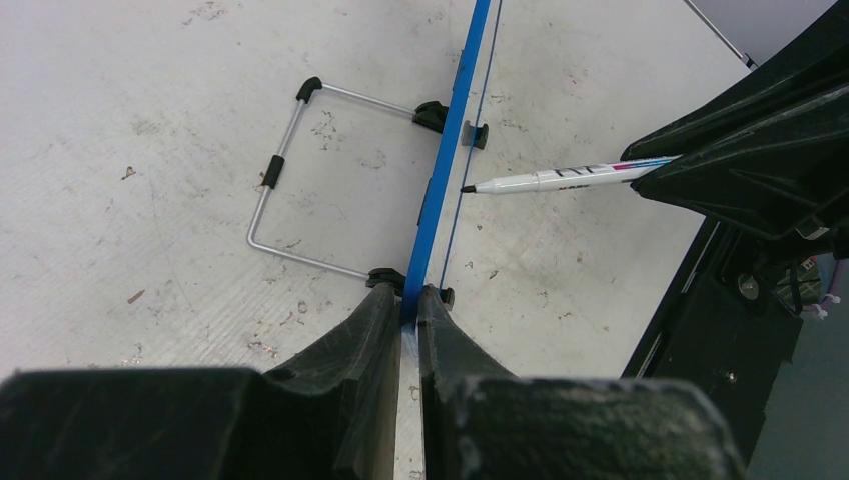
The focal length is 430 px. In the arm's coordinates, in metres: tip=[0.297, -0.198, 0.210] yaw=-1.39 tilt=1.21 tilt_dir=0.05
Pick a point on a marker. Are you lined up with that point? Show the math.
Marker: at (570, 177)
Going straight down, the gripper lands at: (332, 339)
Gap right in the picture ~ 0.078 m
Gap up in the picture ~ 0.061 m
Picture right, in the arm's axes = (cos(yaw), sin(yaw)) = (cos(-1.39), sin(-1.39)) = (0.180, -0.984)
Picture up, in the arm's axes = (-sin(yaw), cos(yaw)) = (0.984, 0.180)
Move = gap right * picture right + gap up * picture up = 0.078 * (0.180, -0.984) + 0.061 * (0.984, 0.180) = (0.074, -0.066) m
Target = tip + move = (0.297, -0.198) + (0.074, -0.066) = (0.371, -0.264) m
Distance to move = sqrt(0.074**2 + (-0.066)**2) = 0.099 m
Lined up (within 0.02 m)? 0.099 >= 0.02, so no
